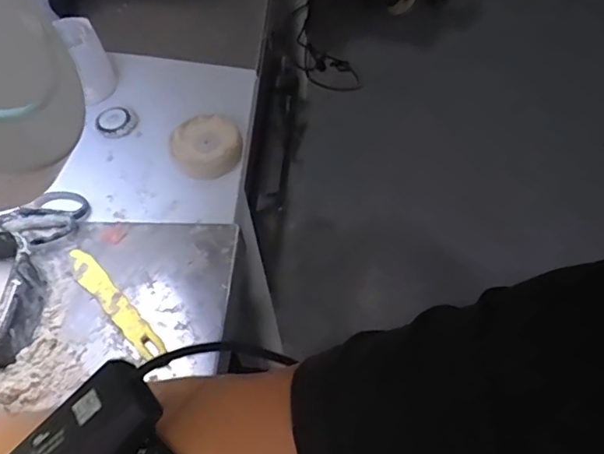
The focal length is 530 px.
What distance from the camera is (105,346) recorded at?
49.6 cm

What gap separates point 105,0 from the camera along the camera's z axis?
890mm

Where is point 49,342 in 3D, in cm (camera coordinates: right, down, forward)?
(-23.8, 10.9, 49.2)

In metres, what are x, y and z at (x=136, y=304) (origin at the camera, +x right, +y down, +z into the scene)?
(-0.163, 0.077, 0.518)

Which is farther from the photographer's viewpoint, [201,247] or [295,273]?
[295,273]

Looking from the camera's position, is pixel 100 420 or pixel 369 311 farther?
pixel 369 311

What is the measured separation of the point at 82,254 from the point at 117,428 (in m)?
0.384

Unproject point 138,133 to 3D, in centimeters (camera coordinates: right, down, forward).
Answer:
(-20.8, -11.9, 67.5)

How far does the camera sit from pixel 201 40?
890 mm

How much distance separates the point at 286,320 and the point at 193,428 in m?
1.359

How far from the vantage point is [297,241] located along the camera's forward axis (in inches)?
59.40

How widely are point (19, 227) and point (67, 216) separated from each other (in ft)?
0.176

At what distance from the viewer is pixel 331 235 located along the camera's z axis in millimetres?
1505

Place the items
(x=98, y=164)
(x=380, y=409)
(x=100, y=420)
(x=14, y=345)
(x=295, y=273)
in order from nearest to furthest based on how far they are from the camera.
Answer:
(x=100, y=420) < (x=380, y=409) < (x=14, y=345) < (x=98, y=164) < (x=295, y=273)

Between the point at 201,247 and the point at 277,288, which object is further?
the point at 277,288

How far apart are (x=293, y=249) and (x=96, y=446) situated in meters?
1.311

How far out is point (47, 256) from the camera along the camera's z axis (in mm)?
564

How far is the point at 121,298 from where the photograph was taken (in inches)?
20.34

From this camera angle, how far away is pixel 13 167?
30.7 cm

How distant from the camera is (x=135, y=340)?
1.608ft

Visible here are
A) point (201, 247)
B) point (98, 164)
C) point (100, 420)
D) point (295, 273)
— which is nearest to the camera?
point (100, 420)

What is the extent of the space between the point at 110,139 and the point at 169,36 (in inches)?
12.07

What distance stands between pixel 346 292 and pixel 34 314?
1156 mm
